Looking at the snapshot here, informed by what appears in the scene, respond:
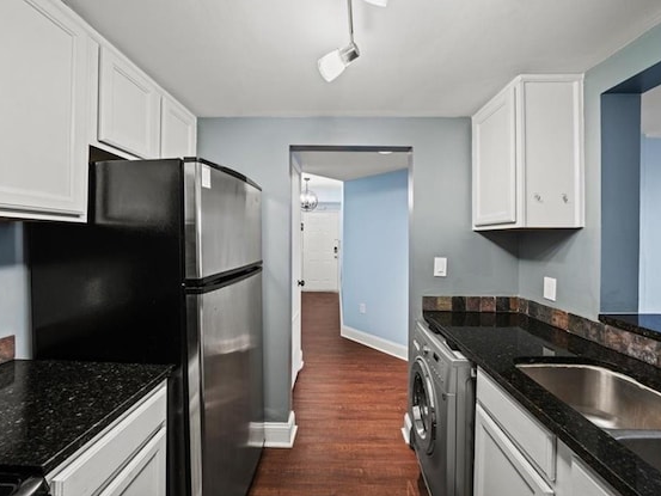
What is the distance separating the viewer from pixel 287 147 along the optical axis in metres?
2.33

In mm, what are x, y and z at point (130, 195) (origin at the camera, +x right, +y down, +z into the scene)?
(-759, -201, 1288)

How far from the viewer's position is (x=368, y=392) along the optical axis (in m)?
3.06

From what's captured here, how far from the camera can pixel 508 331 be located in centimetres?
177

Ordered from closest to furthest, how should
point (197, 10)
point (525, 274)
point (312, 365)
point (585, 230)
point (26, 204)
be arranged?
point (26, 204)
point (197, 10)
point (585, 230)
point (525, 274)
point (312, 365)

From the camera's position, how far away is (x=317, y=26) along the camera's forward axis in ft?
4.35

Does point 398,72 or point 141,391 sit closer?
point 141,391

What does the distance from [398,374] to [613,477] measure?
2887mm

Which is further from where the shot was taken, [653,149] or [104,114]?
[653,149]

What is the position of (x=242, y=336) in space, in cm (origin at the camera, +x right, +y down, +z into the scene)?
(-46, 46, 176)

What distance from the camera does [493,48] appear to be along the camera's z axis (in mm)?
1464

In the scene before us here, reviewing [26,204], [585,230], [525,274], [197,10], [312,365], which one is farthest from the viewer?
[312,365]

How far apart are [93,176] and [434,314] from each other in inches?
77.2

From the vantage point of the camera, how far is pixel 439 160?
229 cm

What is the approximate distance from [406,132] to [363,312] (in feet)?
9.34

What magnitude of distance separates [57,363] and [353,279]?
3.75 metres

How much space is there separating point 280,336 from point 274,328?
72 millimetres

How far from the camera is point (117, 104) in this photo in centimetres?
146

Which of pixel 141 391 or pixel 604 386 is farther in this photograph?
pixel 604 386

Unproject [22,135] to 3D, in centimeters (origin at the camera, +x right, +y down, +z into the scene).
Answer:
(-92, -34, 102)

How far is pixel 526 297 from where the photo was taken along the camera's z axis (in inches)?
86.3

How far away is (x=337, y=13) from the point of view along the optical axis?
125 centimetres

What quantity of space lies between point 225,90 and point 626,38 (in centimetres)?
193
